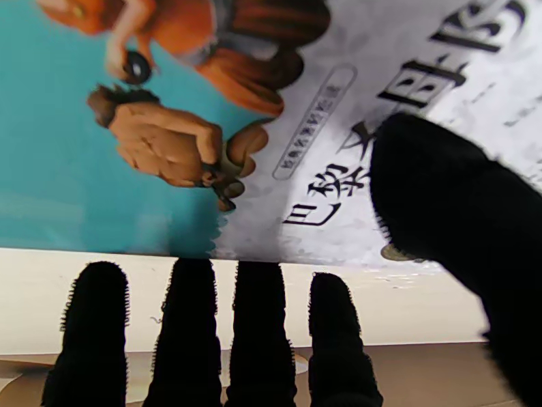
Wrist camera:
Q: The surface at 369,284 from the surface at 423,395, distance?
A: About 31.3 centimeters.
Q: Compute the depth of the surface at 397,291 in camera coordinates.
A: Somewhere near 23.9 centimeters.
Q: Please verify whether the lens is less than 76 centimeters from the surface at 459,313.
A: yes
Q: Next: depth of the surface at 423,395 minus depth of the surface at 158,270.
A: The surface at 423,395 is 25.8 centimeters farther back.
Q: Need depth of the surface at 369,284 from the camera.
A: About 22.2 centimeters from the camera.
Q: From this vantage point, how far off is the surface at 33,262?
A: The depth is 16.2 centimeters.
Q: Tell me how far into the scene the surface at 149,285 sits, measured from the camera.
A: The surface at 149,285 sits about 20.2 centimeters away.
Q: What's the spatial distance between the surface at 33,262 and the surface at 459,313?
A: Estimated: 31.0 centimeters.
